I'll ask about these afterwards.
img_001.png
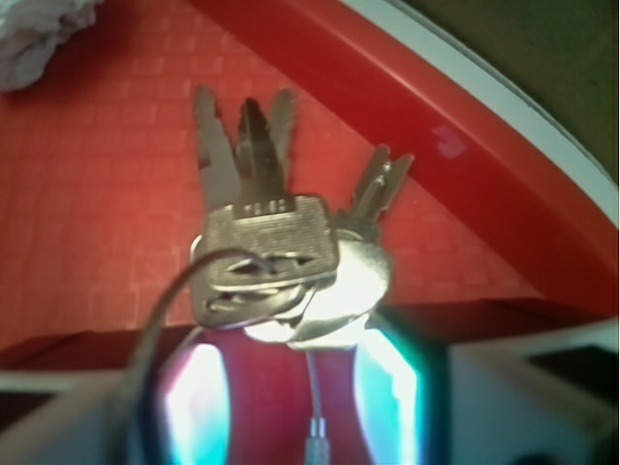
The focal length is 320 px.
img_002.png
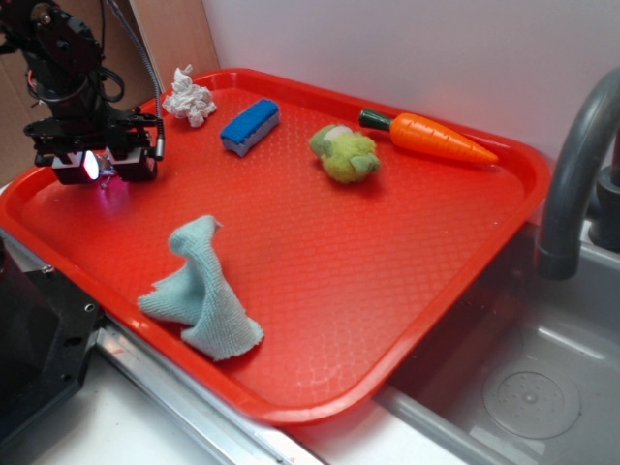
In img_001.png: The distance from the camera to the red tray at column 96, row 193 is 70mm.
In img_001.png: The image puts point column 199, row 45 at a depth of 84mm.
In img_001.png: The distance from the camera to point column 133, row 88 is 78mm.
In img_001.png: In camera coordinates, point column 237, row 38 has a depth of 89mm.
